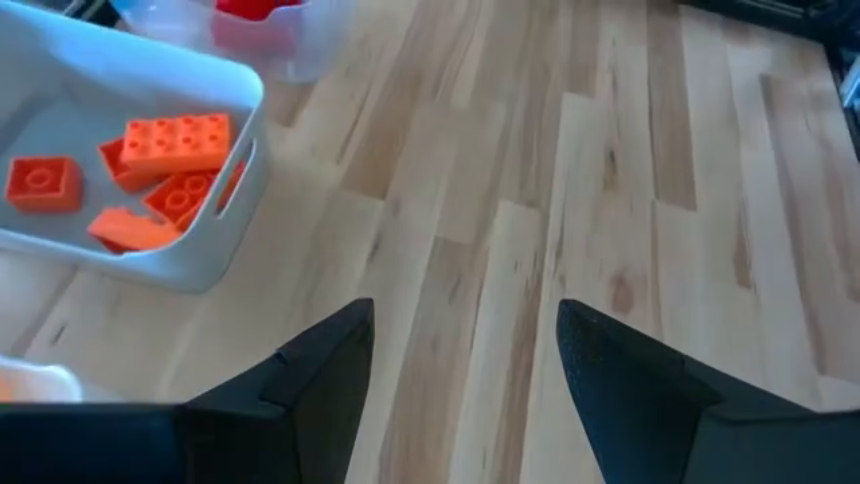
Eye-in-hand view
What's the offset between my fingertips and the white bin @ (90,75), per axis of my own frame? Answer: 25.8cm to the left, 6.5cm up and 23.6cm forward in the gripper frame.
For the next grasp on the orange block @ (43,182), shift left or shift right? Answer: That's left.
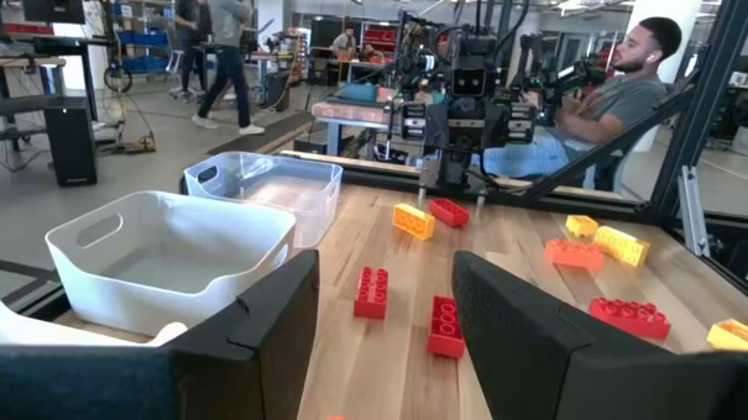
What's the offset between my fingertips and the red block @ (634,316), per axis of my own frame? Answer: 26.8cm to the right, 18.9cm down and 23.9cm forward in the gripper frame.
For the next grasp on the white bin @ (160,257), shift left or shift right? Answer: That's left.
